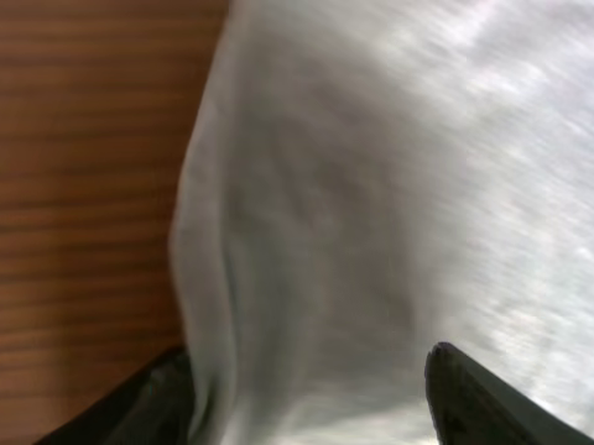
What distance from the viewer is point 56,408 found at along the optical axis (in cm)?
9.4

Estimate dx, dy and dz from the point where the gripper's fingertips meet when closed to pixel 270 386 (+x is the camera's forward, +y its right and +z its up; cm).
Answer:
(0.4, -0.9, -0.7)

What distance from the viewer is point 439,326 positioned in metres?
0.108

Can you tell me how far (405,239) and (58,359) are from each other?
0.291 ft

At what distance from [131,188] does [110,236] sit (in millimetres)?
12

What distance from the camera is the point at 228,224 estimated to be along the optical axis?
0.098 metres

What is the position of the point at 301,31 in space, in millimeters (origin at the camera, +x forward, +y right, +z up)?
(102, 1, 49)

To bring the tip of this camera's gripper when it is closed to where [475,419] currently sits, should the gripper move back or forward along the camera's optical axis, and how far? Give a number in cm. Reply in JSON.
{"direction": "back", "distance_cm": 2.8}

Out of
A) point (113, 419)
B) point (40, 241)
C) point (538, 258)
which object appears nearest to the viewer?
point (113, 419)

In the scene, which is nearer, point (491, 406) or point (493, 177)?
point (491, 406)

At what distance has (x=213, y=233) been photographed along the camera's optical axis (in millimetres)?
97

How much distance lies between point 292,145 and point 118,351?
6.5 centimetres

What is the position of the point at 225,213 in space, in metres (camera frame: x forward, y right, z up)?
(0.098, -0.017, 0.002)

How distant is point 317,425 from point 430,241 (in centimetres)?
5.6

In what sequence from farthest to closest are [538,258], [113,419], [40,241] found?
1. [538,258]
2. [40,241]
3. [113,419]

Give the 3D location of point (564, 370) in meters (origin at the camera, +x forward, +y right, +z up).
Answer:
(0.116, 0.080, -0.044)

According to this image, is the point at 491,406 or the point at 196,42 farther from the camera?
the point at 196,42

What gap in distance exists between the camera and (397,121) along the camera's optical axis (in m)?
0.106

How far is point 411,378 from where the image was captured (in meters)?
0.106

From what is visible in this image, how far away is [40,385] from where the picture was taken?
94 mm

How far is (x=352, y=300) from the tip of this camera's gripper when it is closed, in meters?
0.019

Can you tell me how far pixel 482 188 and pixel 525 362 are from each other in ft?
0.173

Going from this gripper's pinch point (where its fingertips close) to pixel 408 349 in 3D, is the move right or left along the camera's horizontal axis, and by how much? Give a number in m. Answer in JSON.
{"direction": "right", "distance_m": 0.027}

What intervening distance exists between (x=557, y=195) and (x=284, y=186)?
0.081 meters

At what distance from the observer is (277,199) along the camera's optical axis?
0.099 meters

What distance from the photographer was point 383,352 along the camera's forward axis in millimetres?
104

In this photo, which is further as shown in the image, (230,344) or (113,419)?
(230,344)
